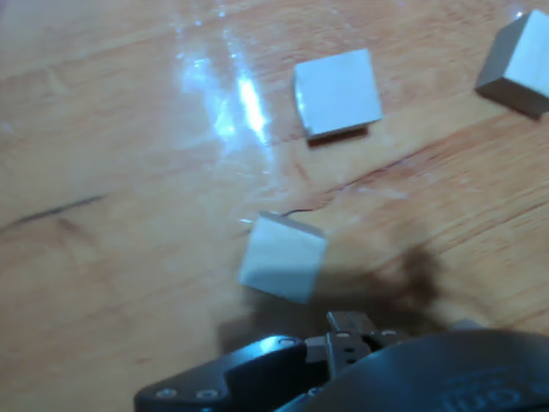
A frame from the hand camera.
Prompt: I'd like the distance from the camera to the block at (541, 51). Give it in m. Leave out the unit.
Response: 0.358

Prompt: Not the length, the width: how wide is the cube at (282, 259) in m? Leave out the unit.
Response: 0.051

Prompt: What's the z-distance of the cube at (282, 259) from the camera in m? Leave out the unit.
Response: 0.359

